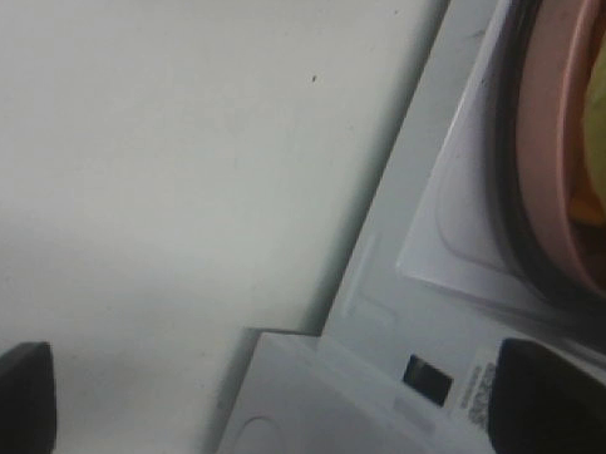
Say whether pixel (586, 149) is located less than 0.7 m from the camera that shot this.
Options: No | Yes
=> Yes
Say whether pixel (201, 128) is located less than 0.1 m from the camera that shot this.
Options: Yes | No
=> No
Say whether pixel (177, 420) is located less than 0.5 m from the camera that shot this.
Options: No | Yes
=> Yes
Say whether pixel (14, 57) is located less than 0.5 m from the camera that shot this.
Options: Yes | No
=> Yes
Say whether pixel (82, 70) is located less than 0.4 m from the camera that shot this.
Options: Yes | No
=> Yes
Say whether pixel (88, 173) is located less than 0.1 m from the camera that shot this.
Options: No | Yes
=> No
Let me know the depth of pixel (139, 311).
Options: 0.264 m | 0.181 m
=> 0.264 m
